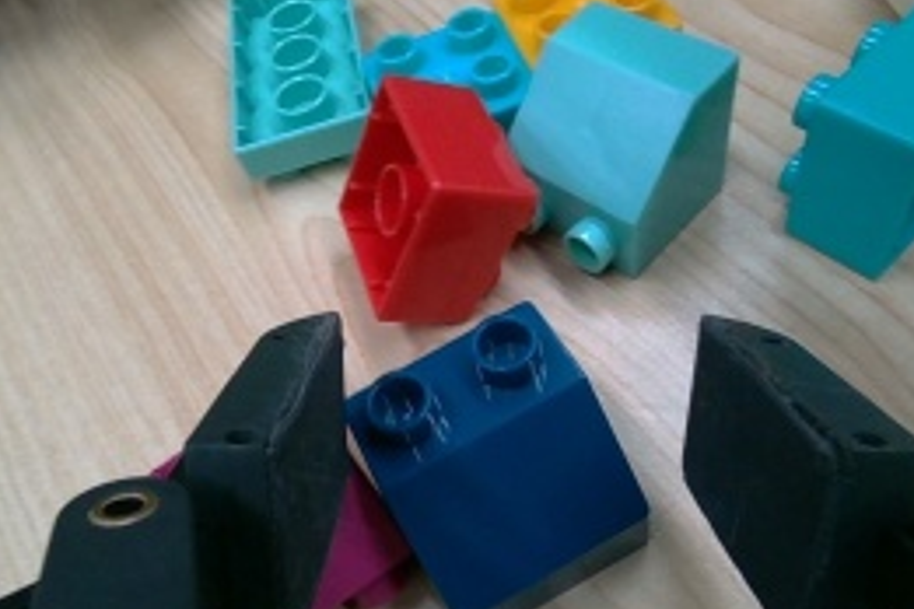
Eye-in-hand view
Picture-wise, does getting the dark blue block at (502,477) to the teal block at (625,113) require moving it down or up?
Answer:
up
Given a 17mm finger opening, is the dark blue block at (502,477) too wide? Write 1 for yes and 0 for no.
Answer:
1
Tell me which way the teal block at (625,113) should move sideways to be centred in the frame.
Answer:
left
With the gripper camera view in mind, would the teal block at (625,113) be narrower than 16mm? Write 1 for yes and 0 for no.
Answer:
0
